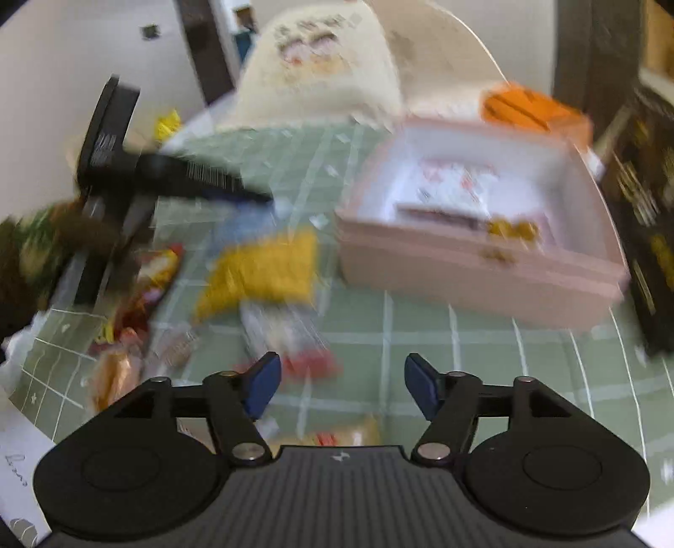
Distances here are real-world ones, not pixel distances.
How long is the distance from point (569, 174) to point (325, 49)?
1.474ft

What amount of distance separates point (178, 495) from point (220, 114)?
2.717 feet

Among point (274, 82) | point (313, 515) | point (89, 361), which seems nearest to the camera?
point (313, 515)

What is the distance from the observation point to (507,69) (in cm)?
139.3

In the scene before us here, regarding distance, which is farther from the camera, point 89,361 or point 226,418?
point 89,361

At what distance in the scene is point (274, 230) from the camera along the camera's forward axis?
0.304 metres

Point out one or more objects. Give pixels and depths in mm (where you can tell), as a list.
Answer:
- yellow packet (261, 270): 231 mm
- pink box (476, 270): 189 mm
- orange box (531, 110): 298 mm
- white packet (451, 190): 275 mm
- chair (324, 68): 450 mm
- blue packet (249, 224)

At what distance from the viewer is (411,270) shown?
0.704 ft

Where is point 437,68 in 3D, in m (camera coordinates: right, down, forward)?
(0.219, -0.496, 0.572)

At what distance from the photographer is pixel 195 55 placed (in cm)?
235.3

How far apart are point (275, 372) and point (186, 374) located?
0.449ft

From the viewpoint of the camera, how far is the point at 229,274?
23.4 centimetres

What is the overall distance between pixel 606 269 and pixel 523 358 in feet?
0.271

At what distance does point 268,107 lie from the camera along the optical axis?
51.1 cm

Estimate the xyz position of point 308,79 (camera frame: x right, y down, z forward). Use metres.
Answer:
(-0.060, -0.363, 0.466)

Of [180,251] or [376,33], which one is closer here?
[180,251]

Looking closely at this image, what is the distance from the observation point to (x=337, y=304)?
23.6 cm

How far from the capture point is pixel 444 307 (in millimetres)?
219
